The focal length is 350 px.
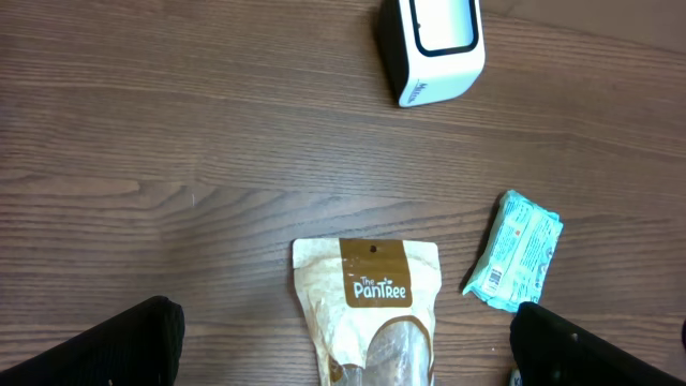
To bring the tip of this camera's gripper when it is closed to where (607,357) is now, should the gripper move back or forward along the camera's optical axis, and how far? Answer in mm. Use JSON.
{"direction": "back", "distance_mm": 31}

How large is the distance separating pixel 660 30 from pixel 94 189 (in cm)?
76.0

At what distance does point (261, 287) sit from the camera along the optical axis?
32.2cm

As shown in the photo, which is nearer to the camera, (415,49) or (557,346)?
(557,346)

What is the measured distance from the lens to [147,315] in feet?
0.27

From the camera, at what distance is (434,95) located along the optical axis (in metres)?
0.38

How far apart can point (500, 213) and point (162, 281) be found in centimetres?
34.1

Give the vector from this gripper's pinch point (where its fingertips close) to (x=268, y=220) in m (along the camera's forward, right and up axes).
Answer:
(0.239, -0.072, 0.009)

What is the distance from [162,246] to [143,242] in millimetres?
16

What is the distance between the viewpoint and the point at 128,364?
7.6cm

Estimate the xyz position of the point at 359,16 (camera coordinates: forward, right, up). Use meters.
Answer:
(0.398, 0.017, 0.204)

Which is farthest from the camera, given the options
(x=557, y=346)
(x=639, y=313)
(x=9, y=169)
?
(x=639, y=313)

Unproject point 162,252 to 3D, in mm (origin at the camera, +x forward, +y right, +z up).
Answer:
(307, -162, -52)

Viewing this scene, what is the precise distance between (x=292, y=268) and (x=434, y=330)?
15.9 cm

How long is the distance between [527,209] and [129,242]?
15.47 inches

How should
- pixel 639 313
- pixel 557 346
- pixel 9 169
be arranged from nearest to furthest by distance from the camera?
pixel 557 346
pixel 9 169
pixel 639 313

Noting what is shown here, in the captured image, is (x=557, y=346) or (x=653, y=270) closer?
(x=557, y=346)

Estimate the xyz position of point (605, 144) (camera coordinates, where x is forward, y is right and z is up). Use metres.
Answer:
(0.453, 0.342, 0.066)

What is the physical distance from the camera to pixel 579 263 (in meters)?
0.41

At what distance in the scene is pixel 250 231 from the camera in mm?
329

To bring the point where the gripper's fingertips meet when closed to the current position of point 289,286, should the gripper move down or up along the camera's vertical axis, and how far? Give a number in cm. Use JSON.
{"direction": "down", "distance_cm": 5.3}

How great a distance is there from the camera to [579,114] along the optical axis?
0.45 metres

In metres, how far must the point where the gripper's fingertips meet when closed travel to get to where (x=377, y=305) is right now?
0.23

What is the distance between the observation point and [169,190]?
31.8 cm

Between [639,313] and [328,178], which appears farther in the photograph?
[639,313]

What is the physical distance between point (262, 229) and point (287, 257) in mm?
36

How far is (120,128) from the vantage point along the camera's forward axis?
0.32 m
